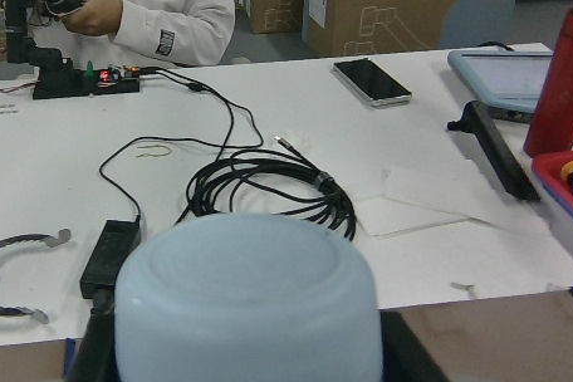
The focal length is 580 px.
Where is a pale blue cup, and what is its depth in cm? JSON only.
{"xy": [246, 318], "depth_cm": 10.5}
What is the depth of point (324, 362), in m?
0.11
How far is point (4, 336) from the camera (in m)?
0.63
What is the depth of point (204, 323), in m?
0.11
